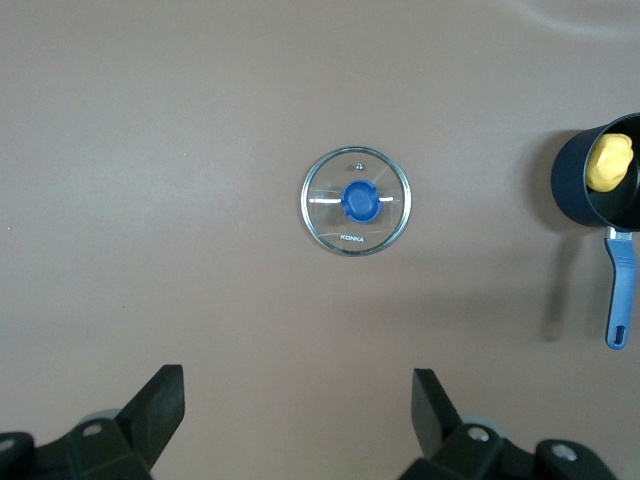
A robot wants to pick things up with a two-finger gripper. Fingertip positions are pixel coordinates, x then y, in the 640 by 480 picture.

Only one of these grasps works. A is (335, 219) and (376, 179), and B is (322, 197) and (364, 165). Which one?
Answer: A

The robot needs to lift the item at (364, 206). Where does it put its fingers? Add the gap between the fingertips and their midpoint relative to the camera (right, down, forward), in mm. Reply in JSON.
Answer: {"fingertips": [[353, 175], [364, 228]], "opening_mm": 82, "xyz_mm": [54, -65, 594]}

